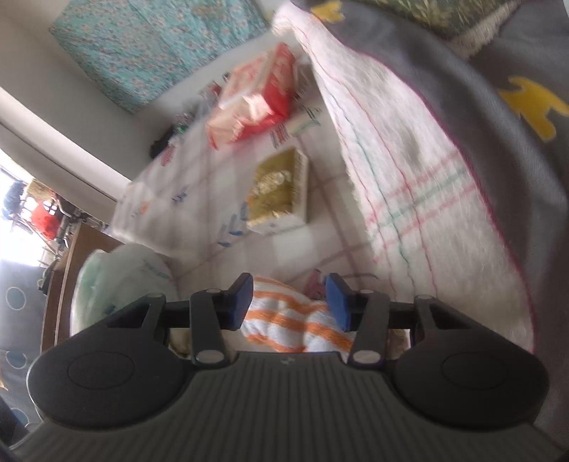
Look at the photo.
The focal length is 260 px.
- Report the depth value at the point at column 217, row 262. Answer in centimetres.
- Estimated at 28.1 centimetres.
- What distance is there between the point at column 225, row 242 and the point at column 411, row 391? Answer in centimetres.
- Estimated: 26.2 centimetres.
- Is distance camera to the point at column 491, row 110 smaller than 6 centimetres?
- No.
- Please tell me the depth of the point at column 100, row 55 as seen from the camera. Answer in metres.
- Close to 1.265 metres.
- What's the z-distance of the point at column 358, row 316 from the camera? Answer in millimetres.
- 92 millimetres.
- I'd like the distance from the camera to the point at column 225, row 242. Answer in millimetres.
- The camera is 287 millimetres from the point at column 225, row 242.
